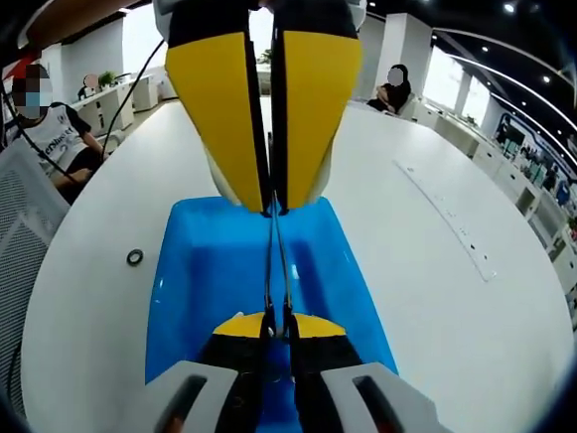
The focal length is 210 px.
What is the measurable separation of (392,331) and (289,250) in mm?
117

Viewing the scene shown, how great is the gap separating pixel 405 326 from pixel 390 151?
392mm

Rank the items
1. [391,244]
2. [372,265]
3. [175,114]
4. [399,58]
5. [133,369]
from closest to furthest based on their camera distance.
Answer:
[133,369] → [372,265] → [391,244] → [175,114] → [399,58]

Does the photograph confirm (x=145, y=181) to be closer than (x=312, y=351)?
No

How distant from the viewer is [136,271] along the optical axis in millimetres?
148

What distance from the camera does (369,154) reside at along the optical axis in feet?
1.262

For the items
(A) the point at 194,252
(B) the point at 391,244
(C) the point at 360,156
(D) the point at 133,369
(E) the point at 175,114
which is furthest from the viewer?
(E) the point at 175,114

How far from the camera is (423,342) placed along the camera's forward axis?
13.1 centimetres

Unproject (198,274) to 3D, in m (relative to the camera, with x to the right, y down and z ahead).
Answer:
(-0.074, 0.048, 0.158)

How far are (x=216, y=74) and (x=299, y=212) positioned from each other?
0.458 ft

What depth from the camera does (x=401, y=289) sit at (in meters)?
0.171

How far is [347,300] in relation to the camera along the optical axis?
0.403 ft

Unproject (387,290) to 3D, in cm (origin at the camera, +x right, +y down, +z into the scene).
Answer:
(9.2, 6.7, 17.0)

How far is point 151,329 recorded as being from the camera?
77 mm

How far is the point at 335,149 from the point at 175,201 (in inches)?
11.37

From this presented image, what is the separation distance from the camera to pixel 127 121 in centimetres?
241.4

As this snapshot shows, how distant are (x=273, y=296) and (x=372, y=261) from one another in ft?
0.342

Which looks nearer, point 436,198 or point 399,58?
point 436,198

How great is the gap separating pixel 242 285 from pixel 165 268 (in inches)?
2.60

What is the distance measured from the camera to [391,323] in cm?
14.6

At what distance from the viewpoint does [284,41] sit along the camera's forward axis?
3.7 cm

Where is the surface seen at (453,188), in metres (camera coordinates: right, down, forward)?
(0.361, -0.063, 0.353)

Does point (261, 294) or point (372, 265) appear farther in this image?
point (372, 265)
